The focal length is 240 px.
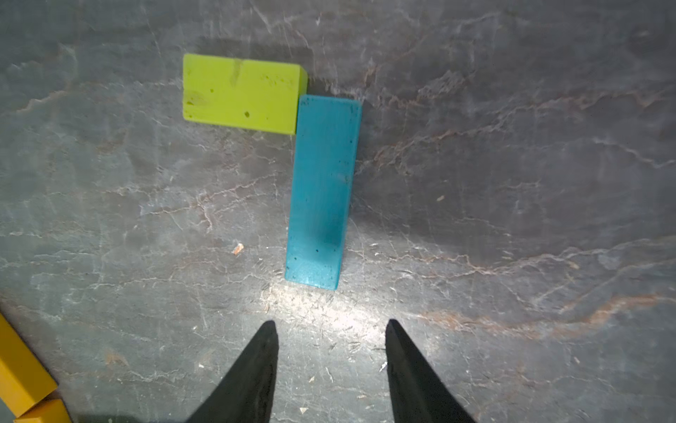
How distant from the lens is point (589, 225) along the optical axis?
116 mm

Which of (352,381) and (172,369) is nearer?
(352,381)

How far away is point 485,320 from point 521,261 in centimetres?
3.6

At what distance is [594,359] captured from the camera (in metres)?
0.127

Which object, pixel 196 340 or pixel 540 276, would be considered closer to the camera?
pixel 540 276

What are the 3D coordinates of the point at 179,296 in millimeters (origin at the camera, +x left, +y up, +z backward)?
(104, -58, -160)

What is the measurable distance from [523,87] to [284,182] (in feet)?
0.413

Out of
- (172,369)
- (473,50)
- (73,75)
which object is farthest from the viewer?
(172,369)

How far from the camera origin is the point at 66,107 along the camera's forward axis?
14.9 cm

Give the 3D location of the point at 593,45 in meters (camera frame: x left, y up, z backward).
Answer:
(-0.116, 0.066, -0.104)

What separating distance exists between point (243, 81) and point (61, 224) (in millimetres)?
169

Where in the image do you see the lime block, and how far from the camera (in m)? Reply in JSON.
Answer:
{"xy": [241, 93], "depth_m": 0.115}

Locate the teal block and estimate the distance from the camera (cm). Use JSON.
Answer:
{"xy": [322, 190], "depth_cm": 11.8}

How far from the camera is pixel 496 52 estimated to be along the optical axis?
0.361 ft

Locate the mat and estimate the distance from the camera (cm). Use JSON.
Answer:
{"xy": [512, 183], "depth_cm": 11.8}

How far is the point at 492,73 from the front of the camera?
11.2 cm

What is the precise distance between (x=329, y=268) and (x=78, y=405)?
0.821 ft

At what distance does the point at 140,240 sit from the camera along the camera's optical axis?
0.157 meters

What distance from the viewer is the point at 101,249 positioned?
16.3 cm

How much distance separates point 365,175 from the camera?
128mm
